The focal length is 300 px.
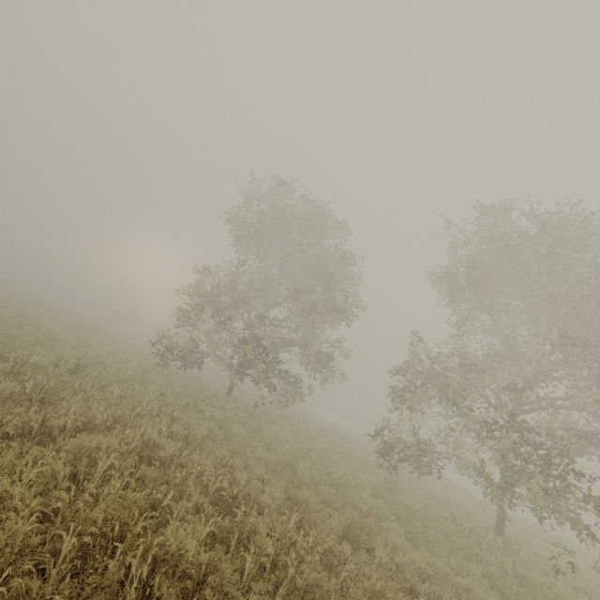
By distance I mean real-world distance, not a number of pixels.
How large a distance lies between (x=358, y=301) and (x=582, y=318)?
37.1 feet

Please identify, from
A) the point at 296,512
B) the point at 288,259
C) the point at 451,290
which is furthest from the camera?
the point at 288,259

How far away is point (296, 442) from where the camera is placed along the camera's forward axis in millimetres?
13555

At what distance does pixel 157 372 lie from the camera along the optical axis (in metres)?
17.4

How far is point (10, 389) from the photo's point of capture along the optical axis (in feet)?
20.6

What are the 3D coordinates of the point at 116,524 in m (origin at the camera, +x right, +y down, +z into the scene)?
(-2.13, 2.61, 3.48)

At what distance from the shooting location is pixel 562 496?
31.9ft

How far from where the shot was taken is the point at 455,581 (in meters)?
6.31

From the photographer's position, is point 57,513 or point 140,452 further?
point 140,452

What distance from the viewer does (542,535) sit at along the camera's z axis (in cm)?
1634

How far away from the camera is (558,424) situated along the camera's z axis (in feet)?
29.2

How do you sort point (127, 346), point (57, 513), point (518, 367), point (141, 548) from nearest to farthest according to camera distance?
point (141, 548), point (57, 513), point (518, 367), point (127, 346)

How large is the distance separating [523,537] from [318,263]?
16258mm

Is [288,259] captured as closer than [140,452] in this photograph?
No

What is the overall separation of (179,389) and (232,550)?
11083mm

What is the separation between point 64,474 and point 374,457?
60.0ft

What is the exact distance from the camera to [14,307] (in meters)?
19.9

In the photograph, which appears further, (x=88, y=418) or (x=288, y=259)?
(x=288, y=259)

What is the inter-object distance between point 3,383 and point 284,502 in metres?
6.93

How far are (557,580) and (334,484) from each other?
7445 millimetres

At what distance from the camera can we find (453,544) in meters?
8.55
